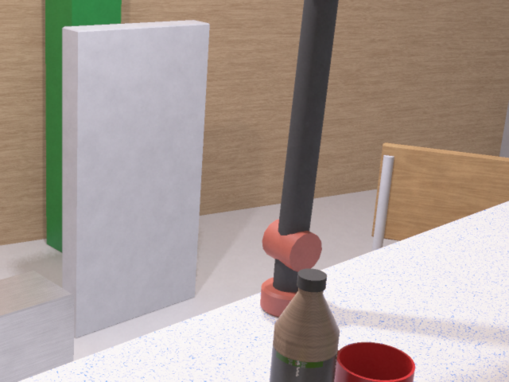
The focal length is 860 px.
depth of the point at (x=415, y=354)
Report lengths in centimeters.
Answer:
114.9
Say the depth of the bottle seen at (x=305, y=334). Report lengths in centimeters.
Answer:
86.3
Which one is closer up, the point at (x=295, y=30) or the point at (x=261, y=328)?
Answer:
point at (x=261, y=328)
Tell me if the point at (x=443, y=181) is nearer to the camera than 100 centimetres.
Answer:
No.
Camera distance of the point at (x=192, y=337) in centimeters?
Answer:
115.1
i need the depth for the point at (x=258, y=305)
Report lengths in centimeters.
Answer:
125.4
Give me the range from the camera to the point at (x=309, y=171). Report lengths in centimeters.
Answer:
117.1
